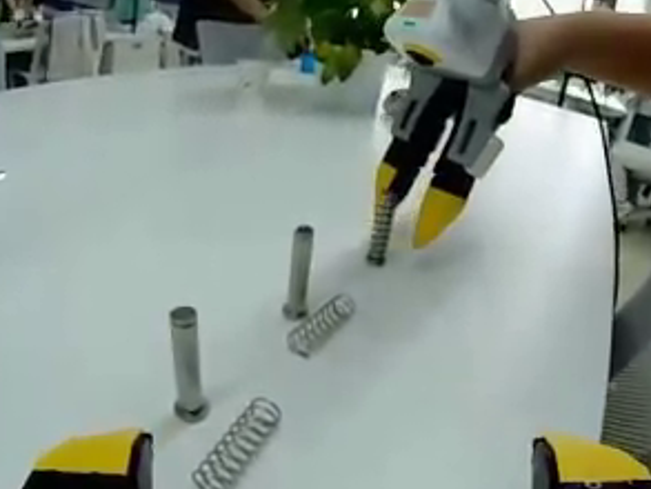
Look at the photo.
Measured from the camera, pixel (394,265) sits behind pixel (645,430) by 5.8 inches.
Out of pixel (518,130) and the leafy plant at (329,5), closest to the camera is the leafy plant at (329,5).
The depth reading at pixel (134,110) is 29.5 inches.
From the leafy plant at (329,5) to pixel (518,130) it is 20.1 inches.
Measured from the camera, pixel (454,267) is 14.4 inches away.
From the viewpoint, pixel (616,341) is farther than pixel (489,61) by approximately 1.6 inches.
